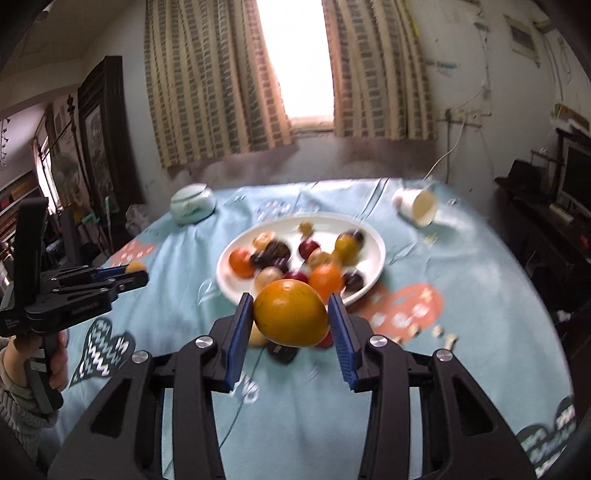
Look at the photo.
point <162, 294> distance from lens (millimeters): 344
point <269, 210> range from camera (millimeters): 563
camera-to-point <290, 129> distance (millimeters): 1004
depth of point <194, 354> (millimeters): 65
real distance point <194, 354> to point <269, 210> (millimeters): 512
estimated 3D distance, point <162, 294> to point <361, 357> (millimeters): 376
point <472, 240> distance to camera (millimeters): 307
